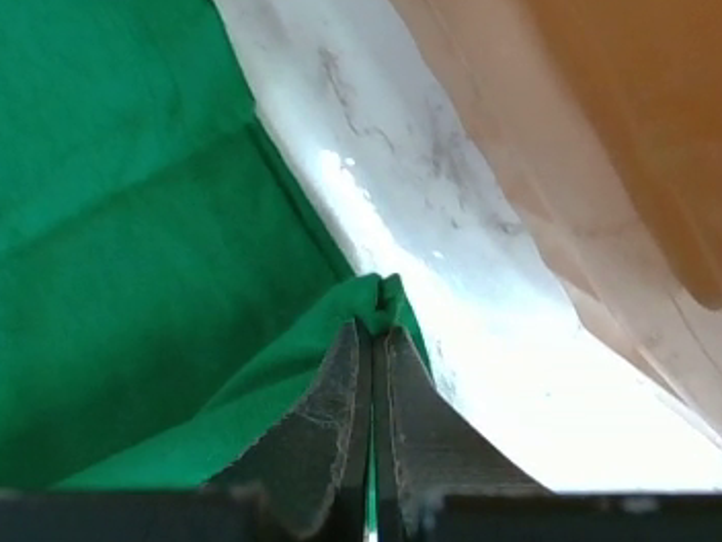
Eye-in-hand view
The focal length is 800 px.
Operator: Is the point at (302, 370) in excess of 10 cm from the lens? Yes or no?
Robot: Yes.
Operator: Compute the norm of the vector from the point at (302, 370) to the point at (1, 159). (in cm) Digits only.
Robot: 8.1
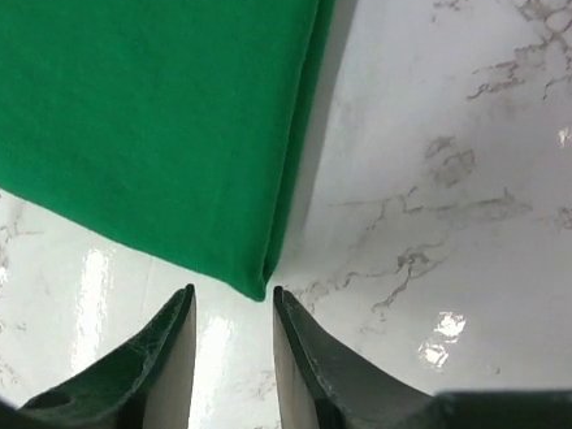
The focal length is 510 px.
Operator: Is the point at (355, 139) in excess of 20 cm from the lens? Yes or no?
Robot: No.
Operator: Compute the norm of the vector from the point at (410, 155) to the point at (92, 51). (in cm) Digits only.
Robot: 9.9
